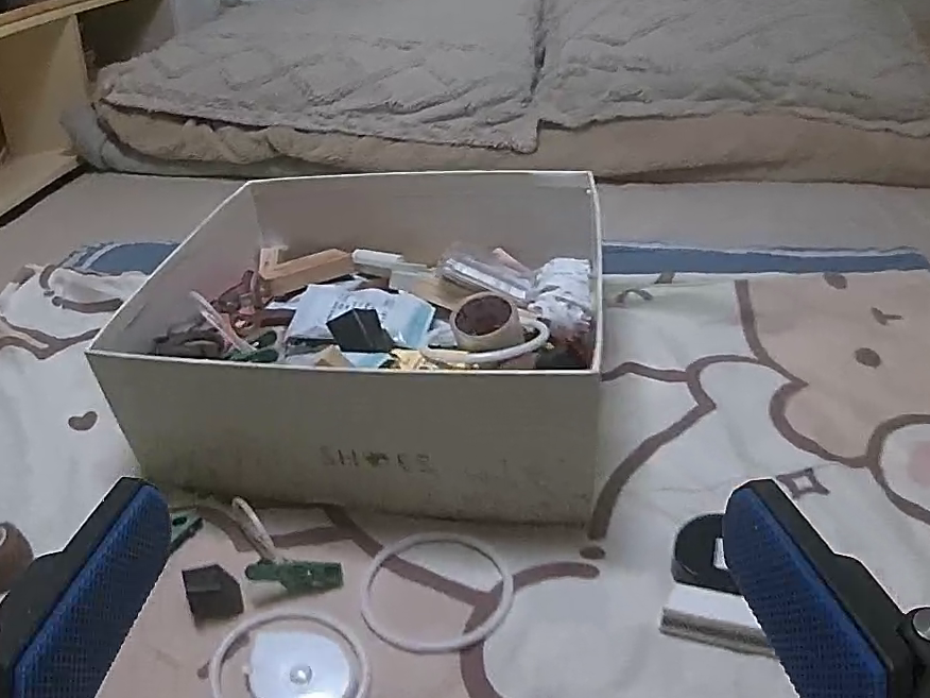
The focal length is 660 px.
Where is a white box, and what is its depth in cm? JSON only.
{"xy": [458, 445], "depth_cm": 33.4}
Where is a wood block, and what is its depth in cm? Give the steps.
Location: (287, 277)
Edge pixels: (269, 284), (350, 257)
Span in pixels = sqrt((350 - 269)^2 + (284 - 257)^2) = 85 px
Real span ≈ 7.0 cm
Depth = focal length * real span / span in pixels = 660 * 7.0 / 85 = 54.4 cm
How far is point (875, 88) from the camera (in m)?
0.785
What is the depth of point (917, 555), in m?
0.283
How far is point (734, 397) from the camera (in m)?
0.426
